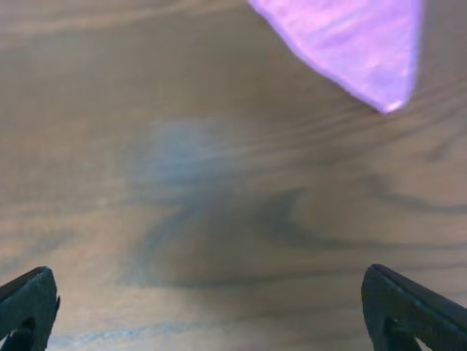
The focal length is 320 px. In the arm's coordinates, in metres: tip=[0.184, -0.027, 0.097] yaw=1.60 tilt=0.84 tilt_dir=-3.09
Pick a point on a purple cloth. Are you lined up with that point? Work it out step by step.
Purple cloth: pixel (353, 37)
Where the gripper would land if lowered straight down: (209, 301)
Offset right in the image ≈ 0.121 m
Offset up in the image ≈ 0.204 m
Image right, in the arm's axes = (cos(yaw), sin(yaw)) = (cos(1.60), sin(1.60)) = (-0.029, 1.000)
Image up, in the arm's axes = (-sin(yaw), cos(yaw)) = (-1.000, -0.029)
Move = offset right × image right + offset up × image up = 0.121 × (-0.029, 1.000) + 0.204 × (-1.000, -0.029) = (-0.208, 0.115) m
Goal = tip + move = (0.184, -0.027) + (-0.208, 0.115) = (-0.024, 0.088) m
Length of the move = √((-0.208)² + 0.115²) = 0.238 m
Lined up (within 0.02 m)? 0.238 ≥ 0.02, so no
